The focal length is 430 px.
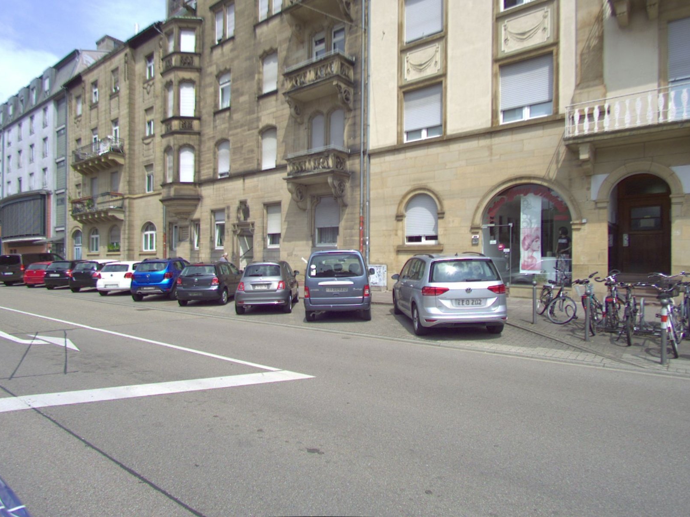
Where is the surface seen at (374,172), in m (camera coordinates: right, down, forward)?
(1.16, -3.27, 16.85)

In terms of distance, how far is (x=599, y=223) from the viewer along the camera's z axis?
40.8 feet

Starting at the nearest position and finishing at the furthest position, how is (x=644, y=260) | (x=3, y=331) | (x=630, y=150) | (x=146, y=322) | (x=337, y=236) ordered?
(x=3, y=331), (x=146, y=322), (x=630, y=150), (x=644, y=260), (x=337, y=236)

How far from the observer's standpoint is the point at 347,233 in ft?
57.8

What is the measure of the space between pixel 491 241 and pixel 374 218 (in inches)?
170

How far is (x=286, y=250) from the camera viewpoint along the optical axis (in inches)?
775

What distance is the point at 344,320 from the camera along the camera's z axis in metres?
11.2

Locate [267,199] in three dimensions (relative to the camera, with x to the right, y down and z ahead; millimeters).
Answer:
(-3762, -2782, 20548)

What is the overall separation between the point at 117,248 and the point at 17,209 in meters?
20.4

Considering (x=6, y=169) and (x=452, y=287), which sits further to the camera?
(x=6, y=169)

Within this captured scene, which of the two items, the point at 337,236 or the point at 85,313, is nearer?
the point at 85,313

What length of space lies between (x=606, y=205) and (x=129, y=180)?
27028 millimetres

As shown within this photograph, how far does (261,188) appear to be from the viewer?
68.2 ft

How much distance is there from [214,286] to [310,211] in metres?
6.31

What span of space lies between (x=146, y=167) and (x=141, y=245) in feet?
16.5

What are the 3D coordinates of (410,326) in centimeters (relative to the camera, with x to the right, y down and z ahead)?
(153, 156, 1016)

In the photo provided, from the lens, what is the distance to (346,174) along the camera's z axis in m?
17.3

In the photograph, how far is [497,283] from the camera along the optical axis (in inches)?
333

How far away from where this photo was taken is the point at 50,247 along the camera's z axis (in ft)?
123

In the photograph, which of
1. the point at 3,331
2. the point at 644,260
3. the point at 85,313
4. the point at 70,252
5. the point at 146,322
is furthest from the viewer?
the point at 70,252

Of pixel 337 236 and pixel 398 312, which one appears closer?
pixel 398 312

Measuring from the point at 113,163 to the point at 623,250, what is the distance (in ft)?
96.4

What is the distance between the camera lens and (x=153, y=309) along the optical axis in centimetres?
1436
